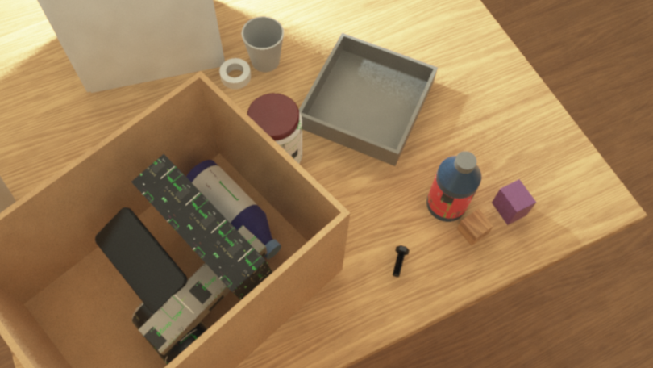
- distance the block near [475, 227] to pixel [345, 47]: 42cm.
- the block near [475, 227] depth from viewpoint: 99cm.
- nearer of pixel [593, 354] and the box near [202, 227]: The box near [202, 227].
